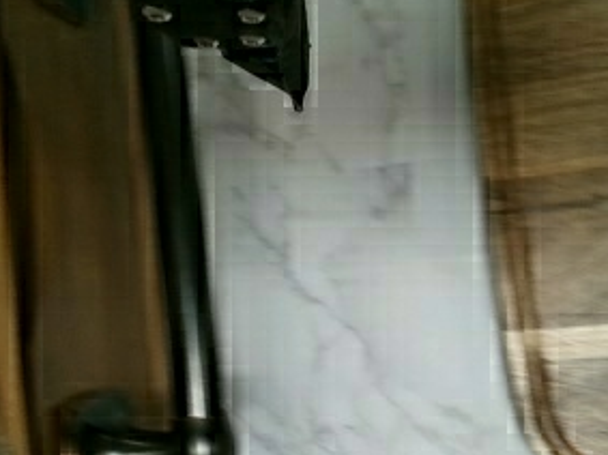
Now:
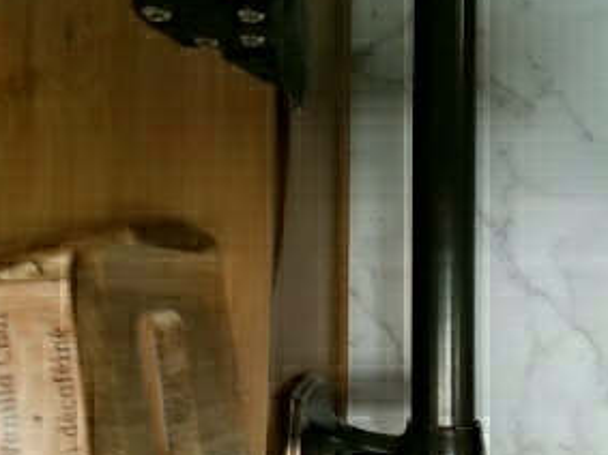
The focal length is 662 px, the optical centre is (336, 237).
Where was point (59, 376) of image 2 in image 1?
out of view
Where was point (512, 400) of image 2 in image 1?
[304, 393]
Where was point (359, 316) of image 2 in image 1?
hidden
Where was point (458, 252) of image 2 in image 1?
[193, 281]
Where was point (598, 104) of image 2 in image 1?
[344, 142]
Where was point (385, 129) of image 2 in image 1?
hidden
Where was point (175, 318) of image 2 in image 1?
out of view
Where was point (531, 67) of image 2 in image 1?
[290, 117]
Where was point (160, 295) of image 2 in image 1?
out of view
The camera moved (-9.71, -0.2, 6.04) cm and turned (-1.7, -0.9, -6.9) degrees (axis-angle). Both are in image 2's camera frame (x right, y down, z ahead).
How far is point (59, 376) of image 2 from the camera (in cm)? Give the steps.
In image 1: out of view, so can't triangulate
Depth ≈ 15.5 cm
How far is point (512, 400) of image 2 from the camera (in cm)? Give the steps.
In image 1: (304, 393)
Lens distortion: small
Without the rotation = (304, 393) rotated by (1.7, 0.9, 6.9) degrees = (297, 368)
Disparity in x = 297 - 512 = -215 px
Pixels from centre = 297 - 336 = -39 px
Depth = (focal length · move right - pixels from centre · move ahead) / disparity = (662 · (-9.71) - (-39) · 6.04) / (-215) = (-6428.02 - (-235.56)) / (-215) = -6192.46 / (-215) = 28.8 cm
